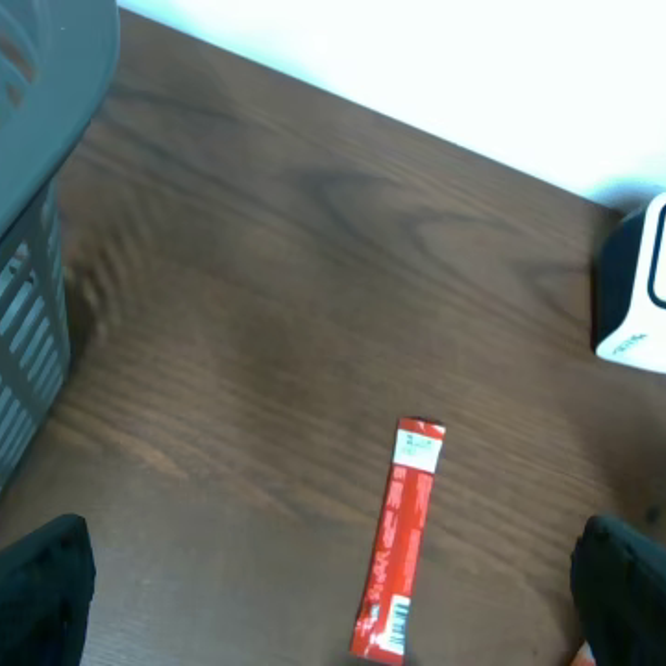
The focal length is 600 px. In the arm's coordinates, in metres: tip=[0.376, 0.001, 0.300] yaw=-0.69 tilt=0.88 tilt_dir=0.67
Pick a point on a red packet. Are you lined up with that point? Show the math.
Red packet: at (378, 635)
Where the gripper would land if it went straight down: (202, 574)
Error right in the picture ≈ 0.111 m
Error up in the picture ≈ -0.034 m
Picture right, in the arm's axes = (cos(yaw), sin(yaw)) = (cos(-0.69), sin(-0.69)) = (0.771, -0.637)
Picture up, in the arm's axes = (-sin(yaw), cos(yaw)) = (0.637, 0.771)
Move = error right * picture right + error up * picture up = 0.111 * (0.771, -0.637) + (-0.034) * (0.637, 0.771) = (0.064, -0.097) m
Target = tip + move = (0.376, 0.001) + (0.064, -0.097) = (0.440, -0.096) m
Length of the move = sqrt(0.064^2 + (-0.097)^2) = 0.116 m
Lined up (within 0.02 m)? 0.116 >= 0.02, so no
